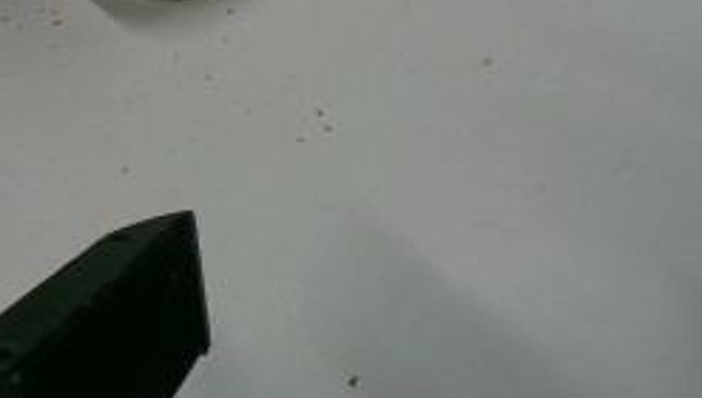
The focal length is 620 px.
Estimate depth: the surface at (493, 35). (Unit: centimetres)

Maybe 15.7 centimetres.

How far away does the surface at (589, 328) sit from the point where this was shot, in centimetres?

The surface at (589, 328) sits about 11.0 centimetres away.

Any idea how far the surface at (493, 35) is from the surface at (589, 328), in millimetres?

My estimate is 82 millimetres.

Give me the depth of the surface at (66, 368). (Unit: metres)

Maybe 0.067 metres.

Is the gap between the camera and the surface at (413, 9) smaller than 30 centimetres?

Yes.

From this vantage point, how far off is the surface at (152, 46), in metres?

Its depth is about 0.192 metres.

